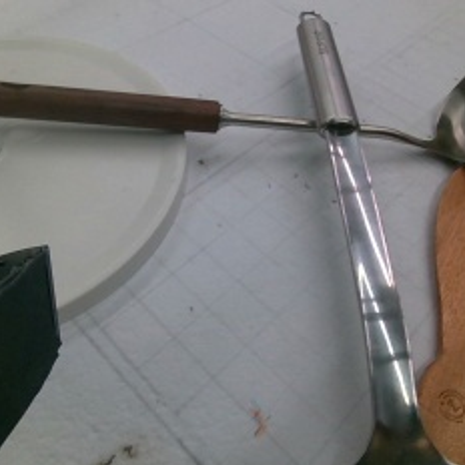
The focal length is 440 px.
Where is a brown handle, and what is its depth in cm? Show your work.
Pixel: (19, 101)
Endpoints: (96, 123), (99, 91)
Span in the image = √((99 - 96)² + (123 - 91)²) = 32 px
Actual span ≈ 1.6 cm
Depth = focal length × actual span / span in the image = 440 × 1.6 / 32 = 22.0 cm
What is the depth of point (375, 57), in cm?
30.8
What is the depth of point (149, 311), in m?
0.191
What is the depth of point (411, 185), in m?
0.241
